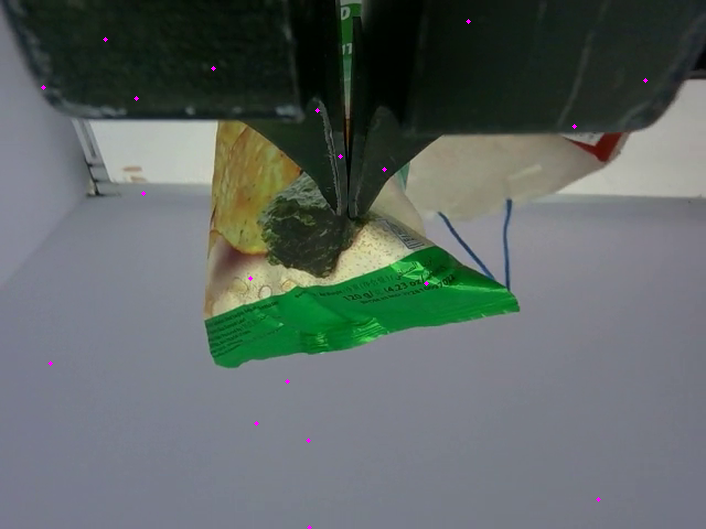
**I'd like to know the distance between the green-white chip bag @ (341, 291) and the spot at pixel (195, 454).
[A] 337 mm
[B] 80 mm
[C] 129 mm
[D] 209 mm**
A

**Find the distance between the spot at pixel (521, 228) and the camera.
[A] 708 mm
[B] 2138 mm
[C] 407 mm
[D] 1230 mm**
A

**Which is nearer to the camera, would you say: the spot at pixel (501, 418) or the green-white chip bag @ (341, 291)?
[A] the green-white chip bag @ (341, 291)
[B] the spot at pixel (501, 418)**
A

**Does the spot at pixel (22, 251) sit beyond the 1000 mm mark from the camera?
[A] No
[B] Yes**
A

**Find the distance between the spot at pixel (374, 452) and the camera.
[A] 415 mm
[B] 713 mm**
A

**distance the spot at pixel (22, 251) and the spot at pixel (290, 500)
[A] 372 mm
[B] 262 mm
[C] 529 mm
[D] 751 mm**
C

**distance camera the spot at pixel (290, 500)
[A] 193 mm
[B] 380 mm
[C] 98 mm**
B

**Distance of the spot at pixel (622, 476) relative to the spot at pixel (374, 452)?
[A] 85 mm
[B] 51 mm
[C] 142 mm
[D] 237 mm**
D

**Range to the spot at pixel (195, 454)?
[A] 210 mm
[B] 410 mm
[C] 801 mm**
B

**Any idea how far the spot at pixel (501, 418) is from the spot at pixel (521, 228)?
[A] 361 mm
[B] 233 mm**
A

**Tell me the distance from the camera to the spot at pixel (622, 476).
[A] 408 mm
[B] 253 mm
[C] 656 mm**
A

